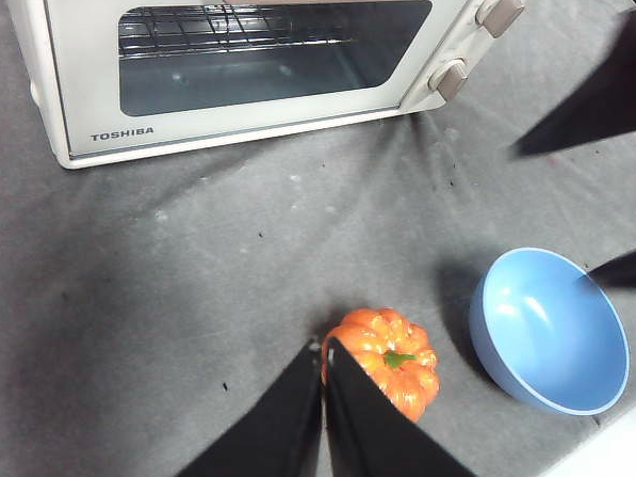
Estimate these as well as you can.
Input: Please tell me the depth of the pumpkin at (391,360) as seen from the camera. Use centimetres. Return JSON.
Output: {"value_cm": 31.6}
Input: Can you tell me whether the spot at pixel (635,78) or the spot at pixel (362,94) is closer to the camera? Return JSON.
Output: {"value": "spot at pixel (635,78)"}
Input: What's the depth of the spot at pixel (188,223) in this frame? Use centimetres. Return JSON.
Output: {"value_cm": 38.3}
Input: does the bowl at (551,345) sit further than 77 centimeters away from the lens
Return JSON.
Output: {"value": false}
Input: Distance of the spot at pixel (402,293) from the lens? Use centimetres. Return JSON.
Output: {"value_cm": 41.9}
